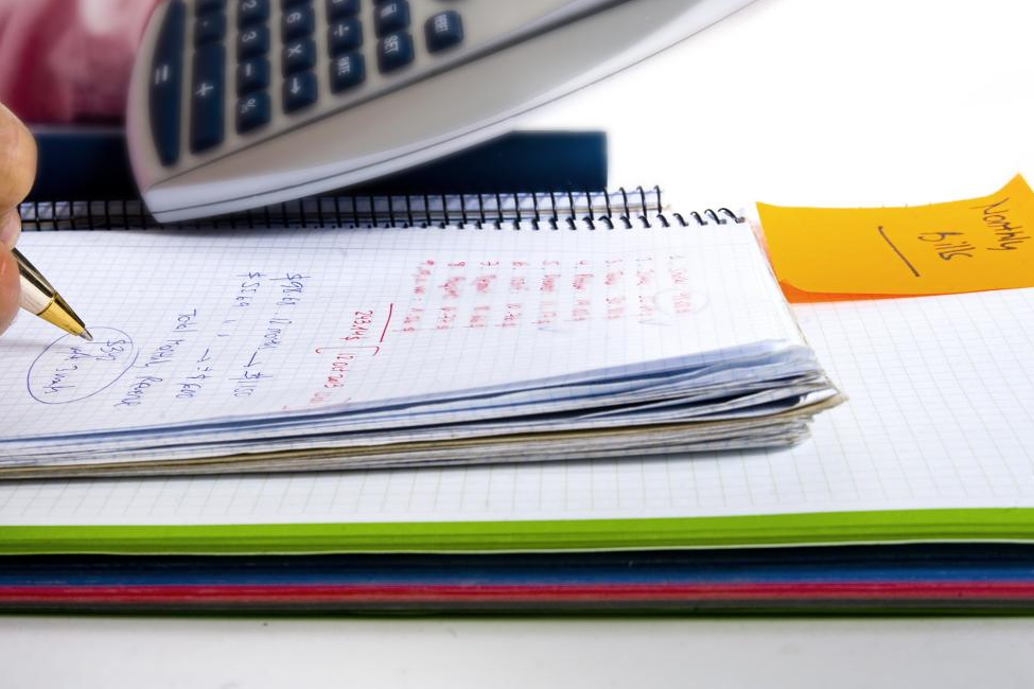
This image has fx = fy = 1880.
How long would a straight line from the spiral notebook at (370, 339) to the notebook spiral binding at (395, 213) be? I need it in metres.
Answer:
~0.064 m
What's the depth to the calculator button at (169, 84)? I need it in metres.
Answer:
~0.431 m
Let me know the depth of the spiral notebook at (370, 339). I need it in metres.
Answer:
~0.353 m
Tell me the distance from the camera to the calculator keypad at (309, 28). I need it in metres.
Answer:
~0.427 m
